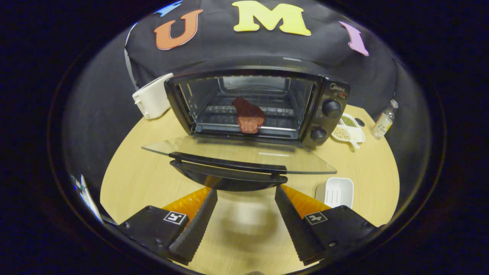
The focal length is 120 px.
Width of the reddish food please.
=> roughly 2.5 inches
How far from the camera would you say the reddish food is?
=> roughly 10.9 inches
